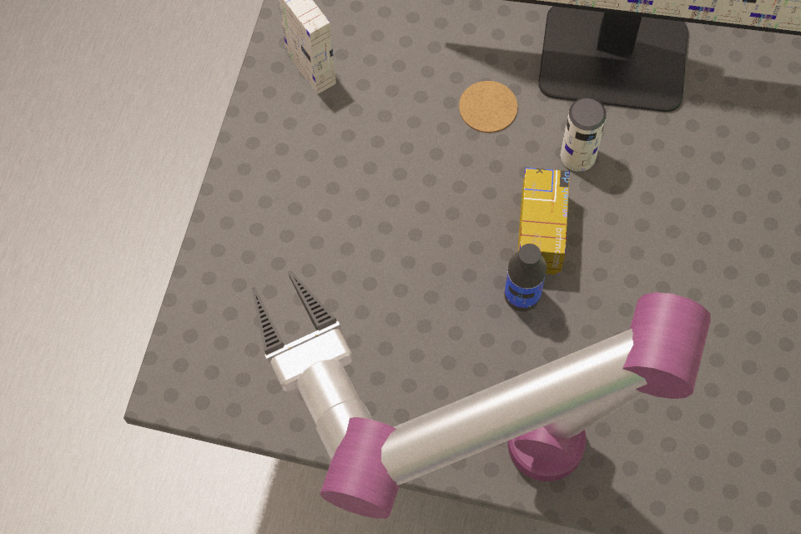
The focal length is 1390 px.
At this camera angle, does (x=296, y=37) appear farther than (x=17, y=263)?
No

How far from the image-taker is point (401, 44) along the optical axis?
2174 millimetres

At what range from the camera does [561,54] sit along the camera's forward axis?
2.151m

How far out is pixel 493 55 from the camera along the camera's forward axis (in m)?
2.164

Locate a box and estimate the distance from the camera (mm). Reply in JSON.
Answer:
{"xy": [309, 42], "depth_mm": 2012}

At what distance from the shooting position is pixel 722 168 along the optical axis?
2.080 metres

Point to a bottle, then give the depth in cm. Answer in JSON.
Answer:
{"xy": [525, 278], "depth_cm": 189.3}

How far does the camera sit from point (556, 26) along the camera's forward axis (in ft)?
7.127

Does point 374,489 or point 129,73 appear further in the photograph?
point 129,73

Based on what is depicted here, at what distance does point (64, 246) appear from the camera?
9.611 feet

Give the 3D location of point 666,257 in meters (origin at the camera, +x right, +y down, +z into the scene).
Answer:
(0.385, -0.014, 2.023)

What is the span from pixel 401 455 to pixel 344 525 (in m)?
1.233

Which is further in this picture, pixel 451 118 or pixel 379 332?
pixel 451 118

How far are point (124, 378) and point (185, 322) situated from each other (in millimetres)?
869

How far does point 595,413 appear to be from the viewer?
1.643m

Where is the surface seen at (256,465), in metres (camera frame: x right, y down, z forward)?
(-0.282, 0.388, 2.734)

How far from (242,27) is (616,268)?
1417 mm

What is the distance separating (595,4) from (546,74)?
15.1 centimetres

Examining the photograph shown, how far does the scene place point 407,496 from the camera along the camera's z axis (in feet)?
8.877
